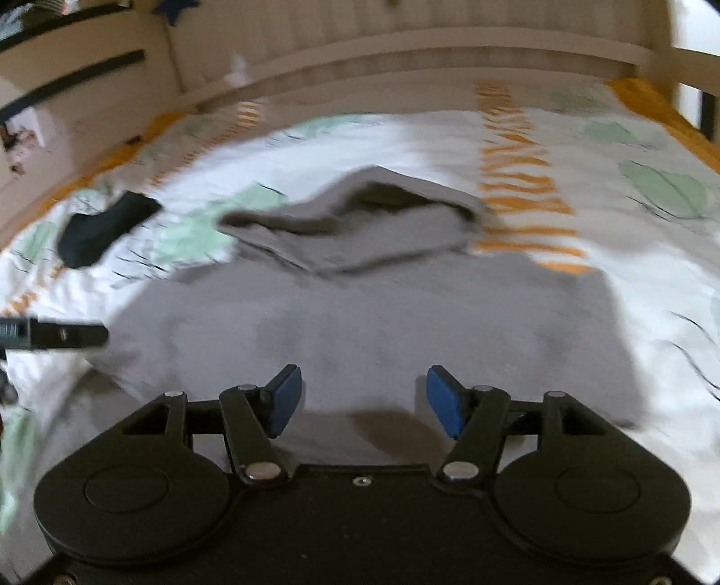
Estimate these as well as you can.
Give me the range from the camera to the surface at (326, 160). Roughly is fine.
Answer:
0.53 m
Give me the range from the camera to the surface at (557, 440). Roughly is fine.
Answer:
0.06 m
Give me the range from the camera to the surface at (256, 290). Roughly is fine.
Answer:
0.27 m
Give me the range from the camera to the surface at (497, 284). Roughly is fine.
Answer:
0.22 m
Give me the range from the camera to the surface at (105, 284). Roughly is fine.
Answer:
0.37 m
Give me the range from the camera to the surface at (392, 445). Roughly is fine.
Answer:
0.15 m
